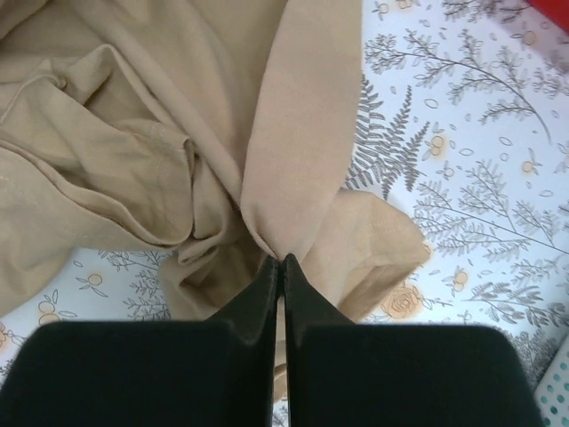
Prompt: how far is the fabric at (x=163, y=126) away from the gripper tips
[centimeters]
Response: 8.3 cm

